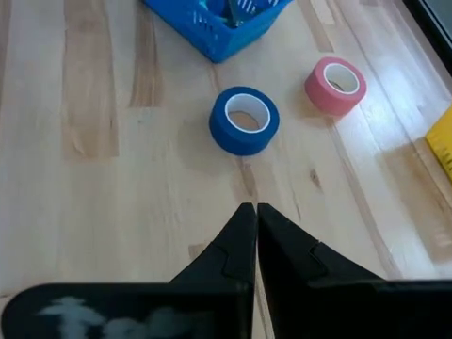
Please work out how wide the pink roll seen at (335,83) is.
0.057 meters
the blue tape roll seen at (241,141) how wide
0.057 meters
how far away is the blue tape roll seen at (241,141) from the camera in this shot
0.262 meters
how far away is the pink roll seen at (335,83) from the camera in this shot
0.346 meters
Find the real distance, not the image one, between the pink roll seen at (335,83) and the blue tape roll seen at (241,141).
0.155 meters
